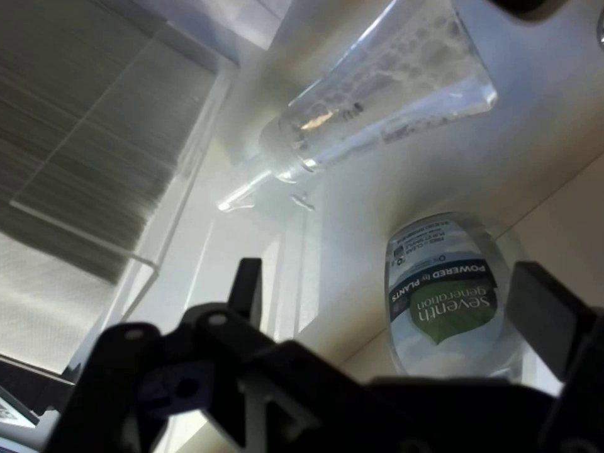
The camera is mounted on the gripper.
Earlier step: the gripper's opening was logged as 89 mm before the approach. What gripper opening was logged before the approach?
89 mm
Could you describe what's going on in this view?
A black gripper reaches in from the bottom of the view over a pale surface. Beyond it are a clear container with a green leaf-shaped logo and a clear, tapered bottle with a narrow tip and bubbles inside. On the left is a clear, flat-edged plastic piece next to a grey, finely lined surface.
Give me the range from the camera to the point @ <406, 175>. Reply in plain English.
In camera coordinates, the point @ <406, 175> has a depth of 33.4 centimetres.
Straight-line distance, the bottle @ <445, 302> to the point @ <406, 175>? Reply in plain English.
A straight line from the bottle @ <445, 302> to the point @ <406, 175> would be 9.7 centimetres long.
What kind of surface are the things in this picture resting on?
They are on a pale, smooth, whitish surface.
